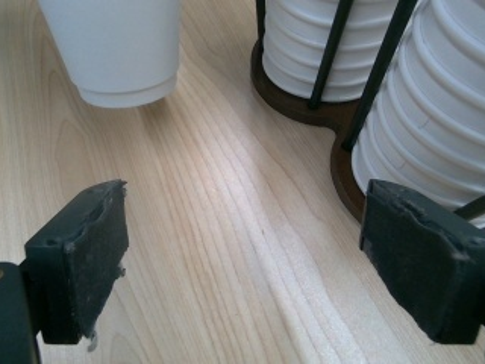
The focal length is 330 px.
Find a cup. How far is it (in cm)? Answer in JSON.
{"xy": [117, 35], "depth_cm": 16.6}
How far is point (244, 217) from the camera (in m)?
0.20
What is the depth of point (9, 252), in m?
0.20
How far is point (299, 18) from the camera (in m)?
0.18
